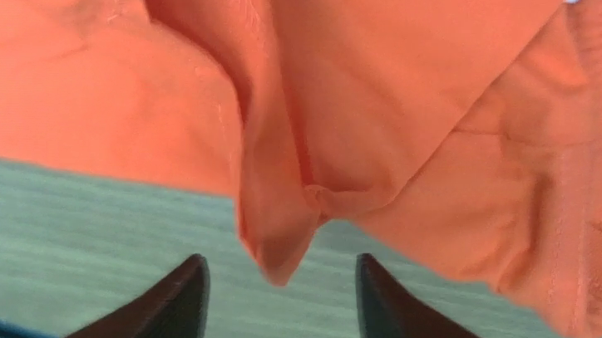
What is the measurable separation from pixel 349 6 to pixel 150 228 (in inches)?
5.40

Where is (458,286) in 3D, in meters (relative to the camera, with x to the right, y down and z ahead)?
(0.064, 0.048, 0.218)

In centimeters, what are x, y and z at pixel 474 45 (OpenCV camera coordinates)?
(5.7, -4.1, 18.1)

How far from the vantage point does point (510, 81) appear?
18.3 centimetres

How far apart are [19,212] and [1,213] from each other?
0.013m

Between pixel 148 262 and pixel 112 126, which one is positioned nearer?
pixel 112 126

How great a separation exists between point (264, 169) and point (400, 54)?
0.202ft

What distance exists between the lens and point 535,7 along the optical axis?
173 millimetres

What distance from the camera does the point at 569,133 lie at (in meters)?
0.184

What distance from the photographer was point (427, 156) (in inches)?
7.68

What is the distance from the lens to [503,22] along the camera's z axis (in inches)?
6.97

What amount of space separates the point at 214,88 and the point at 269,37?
3.0cm

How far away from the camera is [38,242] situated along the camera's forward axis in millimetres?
278

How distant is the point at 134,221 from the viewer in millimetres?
254

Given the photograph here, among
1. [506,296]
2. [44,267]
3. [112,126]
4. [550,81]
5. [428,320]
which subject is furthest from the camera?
[44,267]

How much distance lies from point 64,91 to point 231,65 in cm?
9.3

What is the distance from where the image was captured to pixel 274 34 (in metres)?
0.186

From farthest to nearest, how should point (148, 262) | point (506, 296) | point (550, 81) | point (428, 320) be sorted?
point (148, 262) → point (506, 296) → point (550, 81) → point (428, 320)

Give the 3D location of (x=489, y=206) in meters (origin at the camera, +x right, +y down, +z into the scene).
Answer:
(0.069, 0.014, 0.199)

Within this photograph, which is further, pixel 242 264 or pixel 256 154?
pixel 242 264

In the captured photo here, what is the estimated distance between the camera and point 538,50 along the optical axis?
17.7 centimetres
